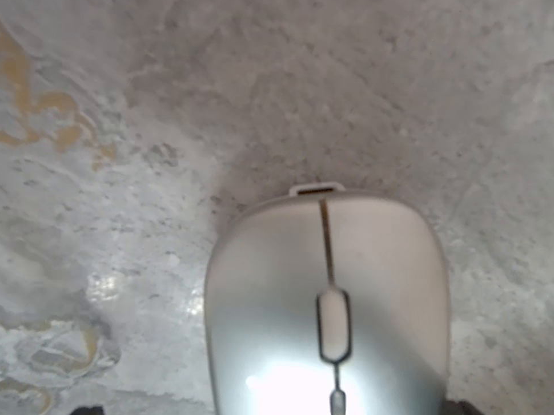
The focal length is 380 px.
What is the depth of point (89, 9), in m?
0.076
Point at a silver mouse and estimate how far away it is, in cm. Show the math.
Location: (328, 276)
Endpoints: (209, 356), (448, 356)
Span in pixels = 448 − 209 = 239 px
Real span ≈ 5.6 cm
Distance from the camera = focal length × real span ÷ span in pixels = 380 × 5.6 ÷ 239 = 8.9 cm
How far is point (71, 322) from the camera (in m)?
0.105
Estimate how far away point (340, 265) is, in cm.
8.2
